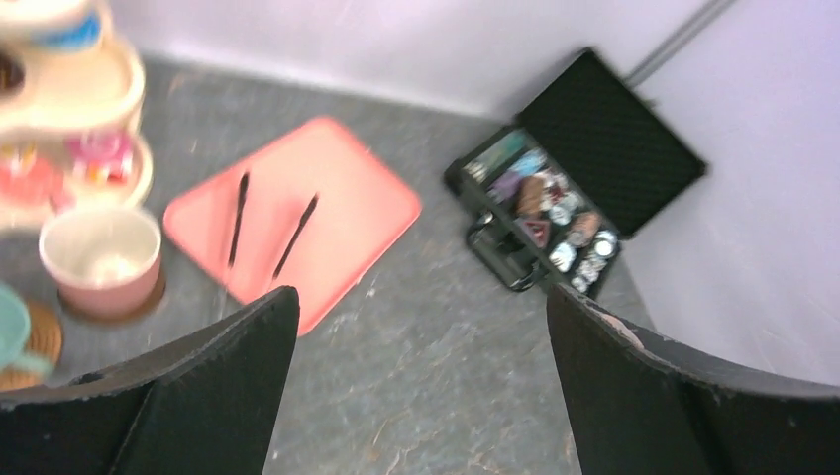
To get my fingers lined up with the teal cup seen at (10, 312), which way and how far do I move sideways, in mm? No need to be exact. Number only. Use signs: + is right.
-335
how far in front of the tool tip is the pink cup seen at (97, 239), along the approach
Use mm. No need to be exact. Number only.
169
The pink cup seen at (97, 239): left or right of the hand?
left
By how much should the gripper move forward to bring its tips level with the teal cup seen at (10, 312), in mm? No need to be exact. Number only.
95
